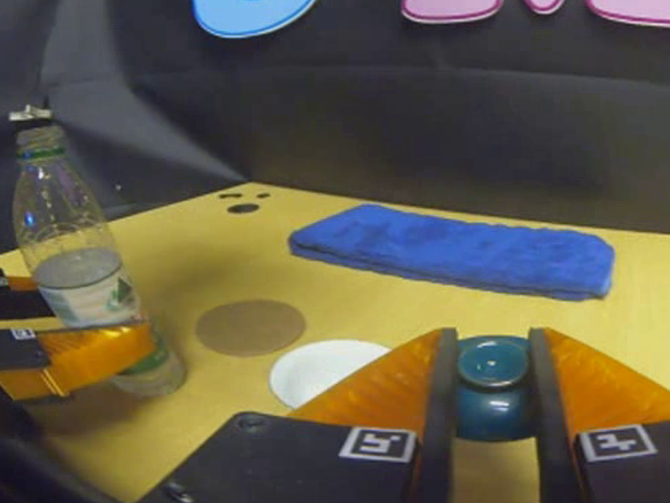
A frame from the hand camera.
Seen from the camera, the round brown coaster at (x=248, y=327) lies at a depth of 0.335 m.
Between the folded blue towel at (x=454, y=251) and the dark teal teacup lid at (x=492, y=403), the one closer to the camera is the dark teal teacup lid.
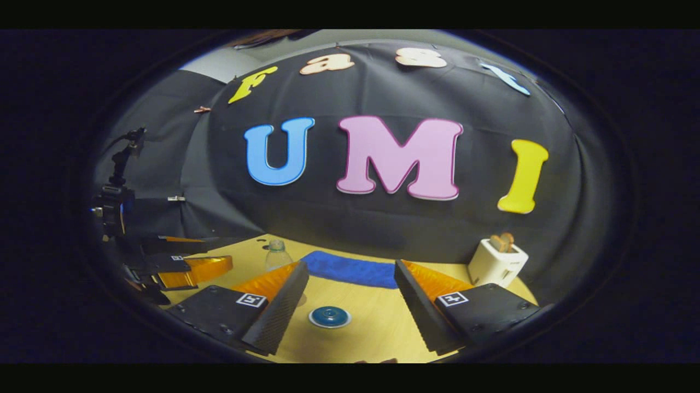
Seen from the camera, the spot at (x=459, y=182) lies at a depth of 0.407 m.
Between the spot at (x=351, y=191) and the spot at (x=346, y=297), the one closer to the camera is the spot at (x=346, y=297).
